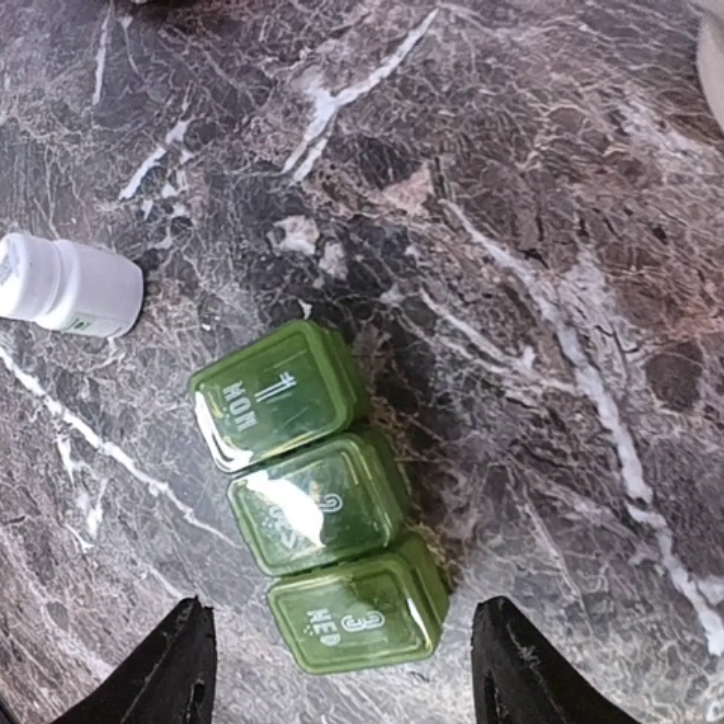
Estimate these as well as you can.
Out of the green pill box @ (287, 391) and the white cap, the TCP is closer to the green pill box.
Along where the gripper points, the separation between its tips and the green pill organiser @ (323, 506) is 1.2 inches.
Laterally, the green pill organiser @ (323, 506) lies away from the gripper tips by 0.2 inches to the left.
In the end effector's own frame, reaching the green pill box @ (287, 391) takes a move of 0.5 inches to the left, 1.1 inches up and 1.8 inches forward.
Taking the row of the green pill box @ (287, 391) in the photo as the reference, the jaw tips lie below it.
